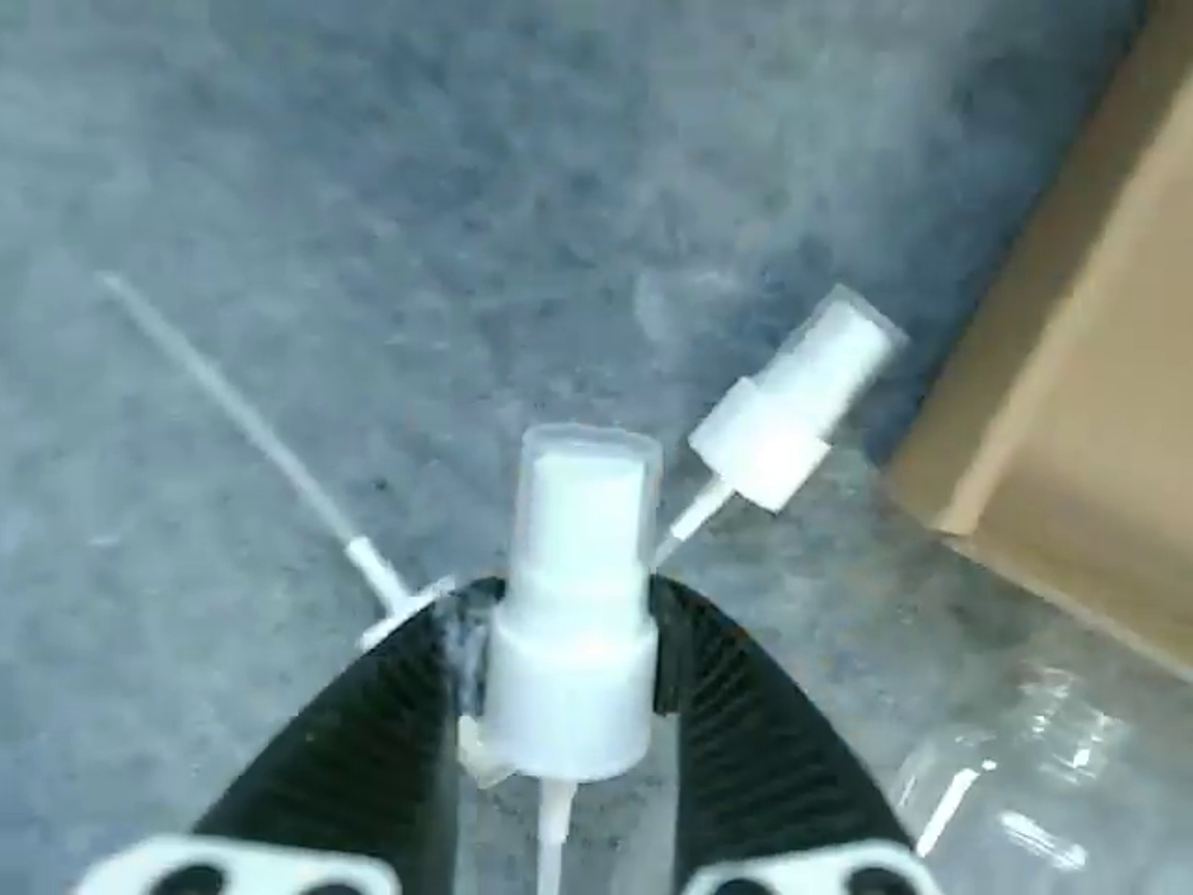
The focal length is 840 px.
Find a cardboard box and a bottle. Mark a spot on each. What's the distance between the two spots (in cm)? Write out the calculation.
Cardboard box: pixel (1046, 457), depth ≈ 16.9 cm
Bottle: pixel (1016, 802), depth ≈ 18.3 cm
Gap across the image ≈ 7.5 cm
Depth gap = 18.3 − 16.9 = 1.4 cm
Distance = √(gap across the image² + depth gap²) = √(7.5² + 1.4²) = 7.6 cm
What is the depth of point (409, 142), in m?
0.175
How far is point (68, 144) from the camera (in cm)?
18.2
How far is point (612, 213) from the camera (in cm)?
17.3
